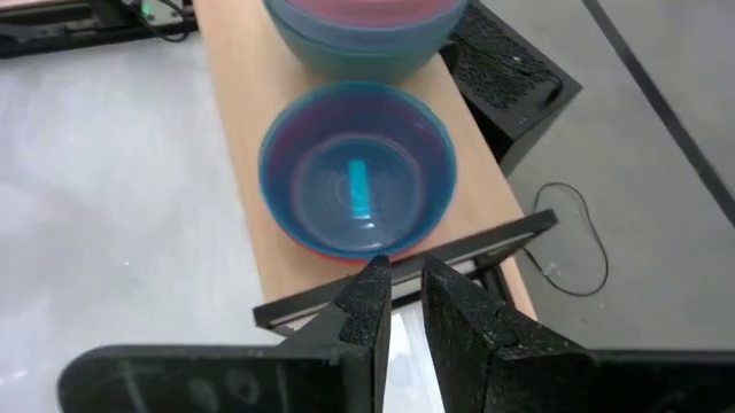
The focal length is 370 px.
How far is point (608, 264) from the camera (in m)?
1.307
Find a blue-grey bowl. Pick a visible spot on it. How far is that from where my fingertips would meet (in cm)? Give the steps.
Where the fingertips would meet: at (407, 272), depth ≈ 10.9 cm
Blue-grey bowl: at (316, 204), depth ≈ 25.6 cm
Forward = object depth - fingertip depth = 25.6 - 10.9 = 14.7 cm
Right of the fingertips ≈ -4.8 cm
Down from the fingertips ≈ -2.1 cm
Straight-line distance = sqrt(forward^2 + right^2 + down^2) = sqrt(14.7^2 + (-4.8)^2 + (-2.1)^2) = 15.6 cm
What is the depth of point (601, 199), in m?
1.408
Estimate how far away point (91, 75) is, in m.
0.487
